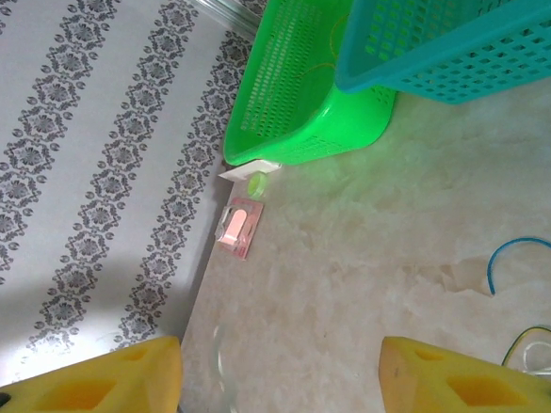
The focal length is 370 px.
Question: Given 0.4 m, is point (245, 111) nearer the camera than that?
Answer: Nope.

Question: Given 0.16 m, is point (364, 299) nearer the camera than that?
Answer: Nope.

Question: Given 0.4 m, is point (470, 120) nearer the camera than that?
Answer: Yep.

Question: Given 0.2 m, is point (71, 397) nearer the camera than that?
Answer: Yep.

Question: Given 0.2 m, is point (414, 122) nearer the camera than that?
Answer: Nope.

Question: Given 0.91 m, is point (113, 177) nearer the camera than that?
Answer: Yep.

